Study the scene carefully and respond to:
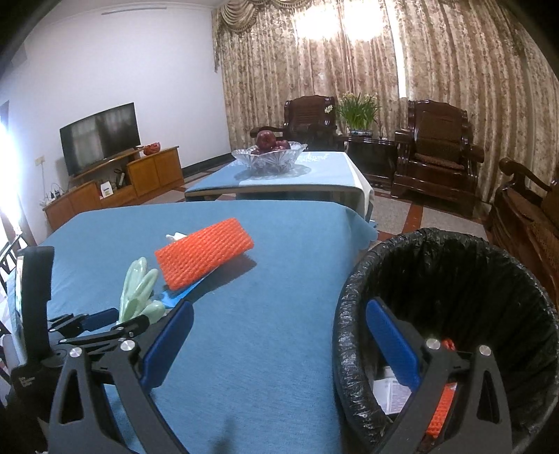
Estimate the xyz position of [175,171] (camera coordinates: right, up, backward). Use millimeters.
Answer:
(-1507, 950, -2751)

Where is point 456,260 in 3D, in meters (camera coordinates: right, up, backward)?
(0.274, -0.035, -0.247)

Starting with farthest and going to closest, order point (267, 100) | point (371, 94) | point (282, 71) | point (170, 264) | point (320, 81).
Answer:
point (267, 100)
point (282, 71)
point (320, 81)
point (371, 94)
point (170, 264)

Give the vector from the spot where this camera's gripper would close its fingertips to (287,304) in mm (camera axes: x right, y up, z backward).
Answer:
(8, -39, -106)

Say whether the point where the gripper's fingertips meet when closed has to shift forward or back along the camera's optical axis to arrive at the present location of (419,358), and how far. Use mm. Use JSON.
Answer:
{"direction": "back", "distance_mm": 72}

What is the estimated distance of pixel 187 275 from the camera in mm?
245

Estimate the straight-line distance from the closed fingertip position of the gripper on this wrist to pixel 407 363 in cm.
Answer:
8.4

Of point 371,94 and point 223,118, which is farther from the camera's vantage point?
point 223,118

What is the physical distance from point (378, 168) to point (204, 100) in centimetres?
311.9

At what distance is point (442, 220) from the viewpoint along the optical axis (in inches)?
51.62

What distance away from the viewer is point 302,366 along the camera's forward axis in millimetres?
166

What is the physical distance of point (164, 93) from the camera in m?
2.422

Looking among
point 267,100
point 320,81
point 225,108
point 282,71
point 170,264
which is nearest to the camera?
point 170,264

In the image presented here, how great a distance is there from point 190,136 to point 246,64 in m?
1.587

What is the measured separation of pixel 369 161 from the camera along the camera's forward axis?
1.963 metres

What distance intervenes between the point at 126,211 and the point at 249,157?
0.473 m

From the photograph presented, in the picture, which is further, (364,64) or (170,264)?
(364,64)

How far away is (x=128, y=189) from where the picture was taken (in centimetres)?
221.4

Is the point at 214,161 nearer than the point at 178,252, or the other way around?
the point at 178,252

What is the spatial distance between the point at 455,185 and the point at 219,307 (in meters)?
1.919

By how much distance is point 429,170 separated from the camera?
1.404m

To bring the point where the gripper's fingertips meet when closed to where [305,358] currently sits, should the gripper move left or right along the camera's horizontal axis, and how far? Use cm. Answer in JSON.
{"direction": "right", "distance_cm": 2.2}

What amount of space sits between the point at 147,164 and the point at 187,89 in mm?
1561

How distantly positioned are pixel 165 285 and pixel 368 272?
0.886 ft

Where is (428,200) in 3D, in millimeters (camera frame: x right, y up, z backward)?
(1366, 340, -1611)

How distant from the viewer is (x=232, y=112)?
11.200 feet

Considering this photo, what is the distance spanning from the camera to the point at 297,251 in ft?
1.057
